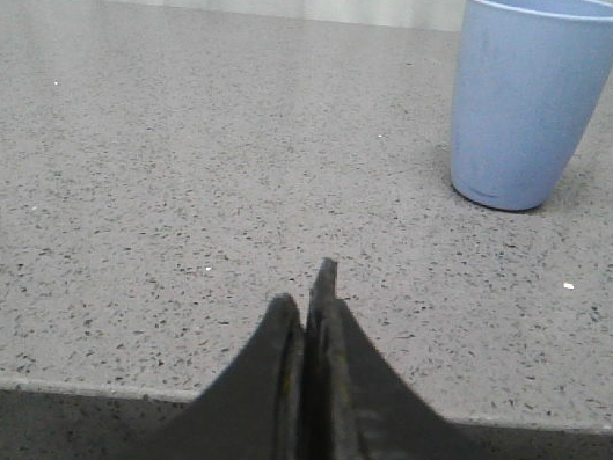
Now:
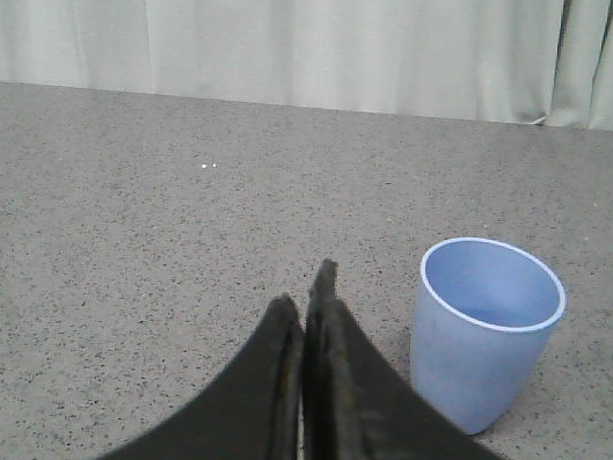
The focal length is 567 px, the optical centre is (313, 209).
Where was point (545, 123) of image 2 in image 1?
hidden
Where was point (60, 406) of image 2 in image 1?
[58, 174]
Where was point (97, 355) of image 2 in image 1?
[100, 145]
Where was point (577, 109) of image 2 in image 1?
hidden
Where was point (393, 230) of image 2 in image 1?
[417, 90]
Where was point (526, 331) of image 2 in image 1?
[595, 17]
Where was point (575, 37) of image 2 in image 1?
out of view
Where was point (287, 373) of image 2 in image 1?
on the gripper
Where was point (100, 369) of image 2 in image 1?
[103, 154]
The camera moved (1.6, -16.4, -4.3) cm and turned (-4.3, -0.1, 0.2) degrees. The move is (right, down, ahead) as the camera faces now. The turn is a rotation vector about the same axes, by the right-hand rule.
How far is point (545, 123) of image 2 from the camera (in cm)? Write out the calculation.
Same point in image 1: hidden, so can't triangulate
Estimated depth ≈ 77.1 cm
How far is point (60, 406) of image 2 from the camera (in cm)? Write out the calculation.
Same point in image 1: (58, 174)
Lens distortion: small
Corrected for the turn = (58, 174) rotated by (4.3, 0.1, -0.2) degrees = (57, 132)
Shift in y = 132 − 406 = -274 px
Pixels from centre = 132 − 209 = -77 px
Depth = (focal length × move down − pixels from centre × move ahead) ÷ shift = (567 × (-16.4) − (-77) × (-4.3)) ÷ (-274) = (-9298.8 − 331.1) ÷ (-274) = -9629.9 ÷ (-274) = 35.1 cm
